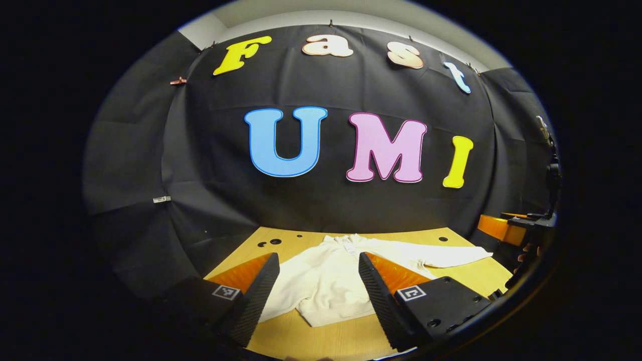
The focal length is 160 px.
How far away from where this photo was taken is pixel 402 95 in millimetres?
534

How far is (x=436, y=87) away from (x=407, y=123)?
1.163 feet

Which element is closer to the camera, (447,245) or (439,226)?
(447,245)

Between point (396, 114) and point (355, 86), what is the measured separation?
8.46 inches

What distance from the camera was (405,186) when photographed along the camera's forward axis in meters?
0.65

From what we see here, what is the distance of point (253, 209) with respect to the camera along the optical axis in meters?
0.74

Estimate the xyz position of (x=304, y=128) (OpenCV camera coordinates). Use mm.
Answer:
(-61, -248, 583)

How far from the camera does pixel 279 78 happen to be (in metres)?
0.53

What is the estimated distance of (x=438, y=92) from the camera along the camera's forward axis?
51.5cm

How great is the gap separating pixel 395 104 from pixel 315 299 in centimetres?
84.4

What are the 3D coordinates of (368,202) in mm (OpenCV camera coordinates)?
(215, 92, 685)

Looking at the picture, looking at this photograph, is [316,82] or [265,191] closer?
[316,82]

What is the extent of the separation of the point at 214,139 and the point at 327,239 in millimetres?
747

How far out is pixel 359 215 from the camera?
0.71 metres

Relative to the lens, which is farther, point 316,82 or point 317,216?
point 317,216

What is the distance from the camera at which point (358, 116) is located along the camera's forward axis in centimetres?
56.8

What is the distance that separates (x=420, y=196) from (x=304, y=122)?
646 millimetres

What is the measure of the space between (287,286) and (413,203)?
66.6cm

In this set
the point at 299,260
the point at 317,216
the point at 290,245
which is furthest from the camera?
the point at 317,216

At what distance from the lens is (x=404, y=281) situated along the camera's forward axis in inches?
3.34

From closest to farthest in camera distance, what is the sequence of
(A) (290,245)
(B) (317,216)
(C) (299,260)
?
(C) (299,260) → (A) (290,245) → (B) (317,216)

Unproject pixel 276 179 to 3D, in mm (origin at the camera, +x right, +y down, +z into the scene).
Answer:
(-190, -26, 667)

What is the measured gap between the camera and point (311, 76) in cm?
52.6
